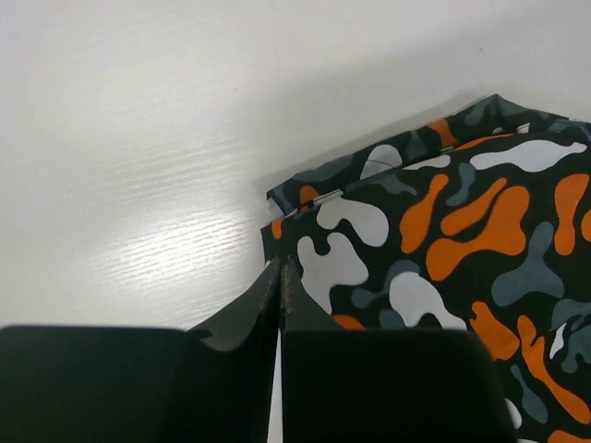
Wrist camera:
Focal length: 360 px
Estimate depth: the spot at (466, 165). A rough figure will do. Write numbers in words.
Twenty-one centimetres
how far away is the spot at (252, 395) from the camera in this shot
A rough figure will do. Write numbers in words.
Six centimetres
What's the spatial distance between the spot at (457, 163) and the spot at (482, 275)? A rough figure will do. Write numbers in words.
Seven centimetres
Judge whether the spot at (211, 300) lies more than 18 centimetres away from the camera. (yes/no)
Yes
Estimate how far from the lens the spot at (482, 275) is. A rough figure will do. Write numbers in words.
Twenty-one centimetres
